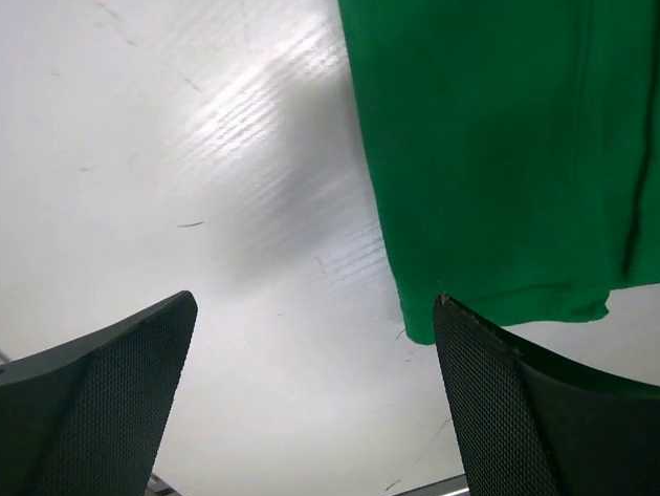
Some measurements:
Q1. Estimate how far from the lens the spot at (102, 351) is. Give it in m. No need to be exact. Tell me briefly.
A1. The spot at (102, 351) sits 0.09m from the camera.

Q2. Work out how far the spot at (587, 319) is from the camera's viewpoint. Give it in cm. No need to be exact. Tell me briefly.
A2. Measured from the camera, the spot at (587, 319) is 20cm away.

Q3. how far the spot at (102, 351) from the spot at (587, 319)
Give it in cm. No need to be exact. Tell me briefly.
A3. The direct distance between the spot at (102, 351) and the spot at (587, 319) works out to 21cm.

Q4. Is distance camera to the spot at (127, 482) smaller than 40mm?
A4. nope

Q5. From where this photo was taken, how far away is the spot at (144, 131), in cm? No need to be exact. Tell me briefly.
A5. From the viewpoint of this photo, the spot at (144, 131) is 19cm away.

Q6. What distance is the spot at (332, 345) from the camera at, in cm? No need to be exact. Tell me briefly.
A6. The camera is separated from the spot at (332, 345) by 24cm.

